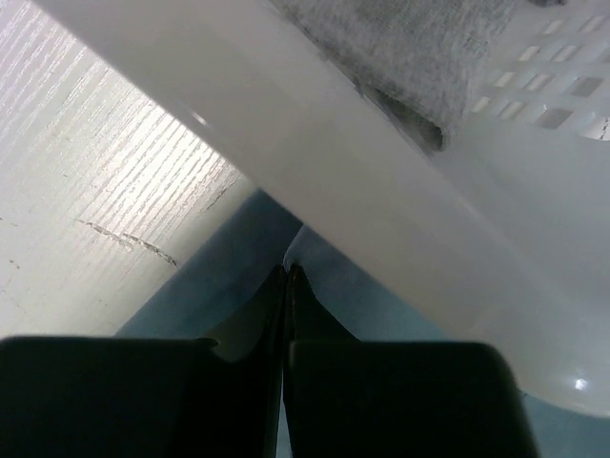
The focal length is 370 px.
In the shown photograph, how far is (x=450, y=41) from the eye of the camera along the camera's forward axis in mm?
106

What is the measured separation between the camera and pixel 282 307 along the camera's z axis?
10.4 centimetres

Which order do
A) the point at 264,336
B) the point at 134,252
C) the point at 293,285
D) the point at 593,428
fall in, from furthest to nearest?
1. the point at 593,428
2. the point at 134,252
3. the point at 293,285
4. the point at 264,336

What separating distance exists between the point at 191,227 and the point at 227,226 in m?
0.014

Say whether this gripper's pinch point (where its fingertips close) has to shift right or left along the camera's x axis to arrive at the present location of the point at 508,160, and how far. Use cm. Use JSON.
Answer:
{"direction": "right", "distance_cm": 6.0}

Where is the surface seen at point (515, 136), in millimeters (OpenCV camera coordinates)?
(58, -27, 102)

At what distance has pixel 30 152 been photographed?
131 millimetres

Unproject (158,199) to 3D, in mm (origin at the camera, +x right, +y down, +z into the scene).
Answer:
(-55, -13, 141)

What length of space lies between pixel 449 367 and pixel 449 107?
0.078 metres

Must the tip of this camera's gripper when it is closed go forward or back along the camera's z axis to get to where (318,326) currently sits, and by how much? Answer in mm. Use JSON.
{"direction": "back", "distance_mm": 63}

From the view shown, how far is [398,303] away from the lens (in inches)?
6.30

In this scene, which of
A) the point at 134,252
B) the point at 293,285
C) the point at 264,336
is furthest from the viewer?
the point at 134,252

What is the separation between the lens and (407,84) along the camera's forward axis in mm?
91

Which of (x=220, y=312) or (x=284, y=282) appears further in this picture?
(x=220, y=312)

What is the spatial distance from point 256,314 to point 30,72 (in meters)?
0.114

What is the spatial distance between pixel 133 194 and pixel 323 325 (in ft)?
0.306

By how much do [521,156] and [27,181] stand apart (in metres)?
0.162

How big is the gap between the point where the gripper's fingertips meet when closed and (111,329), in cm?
7.7

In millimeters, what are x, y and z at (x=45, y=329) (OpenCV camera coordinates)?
(-106, 39, 150)

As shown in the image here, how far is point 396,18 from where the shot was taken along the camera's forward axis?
4.00 inches

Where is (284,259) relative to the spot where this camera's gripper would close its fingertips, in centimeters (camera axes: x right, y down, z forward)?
(-0.2, -0.7, 0.2)

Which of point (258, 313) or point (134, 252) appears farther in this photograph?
point (134, 252)

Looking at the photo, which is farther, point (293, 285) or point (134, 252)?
point (134, 252)

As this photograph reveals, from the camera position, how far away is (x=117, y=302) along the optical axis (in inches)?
5.92

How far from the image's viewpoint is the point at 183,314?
154 mm

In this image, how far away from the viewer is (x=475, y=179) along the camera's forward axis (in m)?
0.095

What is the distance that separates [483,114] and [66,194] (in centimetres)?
14.7
